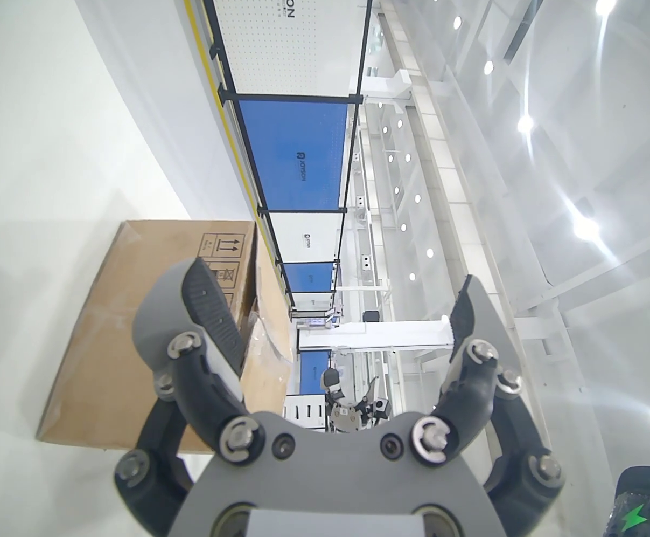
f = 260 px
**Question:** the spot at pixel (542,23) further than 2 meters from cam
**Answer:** yes

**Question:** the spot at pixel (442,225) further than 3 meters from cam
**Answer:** yes

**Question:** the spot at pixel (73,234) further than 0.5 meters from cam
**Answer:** no

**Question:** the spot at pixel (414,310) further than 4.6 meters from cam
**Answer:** yes

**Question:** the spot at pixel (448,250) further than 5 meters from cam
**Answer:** yes

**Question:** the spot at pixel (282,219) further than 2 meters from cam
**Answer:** yes

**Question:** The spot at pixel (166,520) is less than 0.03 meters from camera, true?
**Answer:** no

